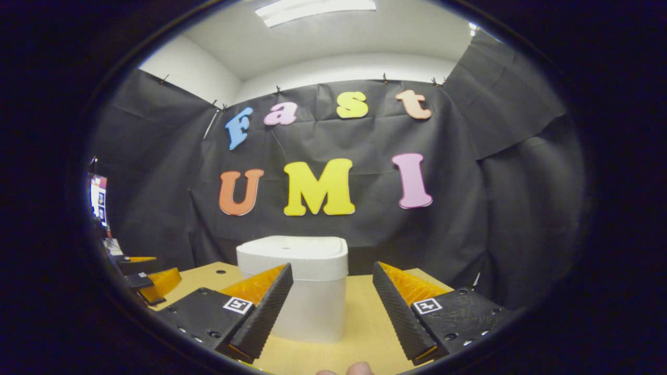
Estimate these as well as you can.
**Question:** Is point [372, 79] nearer the camera than point [384, 219] is?
**Answer:** no

**Question:** I want the one farther from the camera, point [376, 146] or point [226, 85].
**Answer:** point [226, 85]

**Question:** How far off is point [257, 164] from whoever took this picture, in centimetres?
**Answer:** 89.3 centimetres

**Question:** Measure point [226, 85] to point [372, 79], straight line. In centimetres, please.
**Answer:** 179.6 centimetres

**Question:** depth from camera for point [251, 152]
In centimetres, please.
**Answer:** 91.4 centimetres

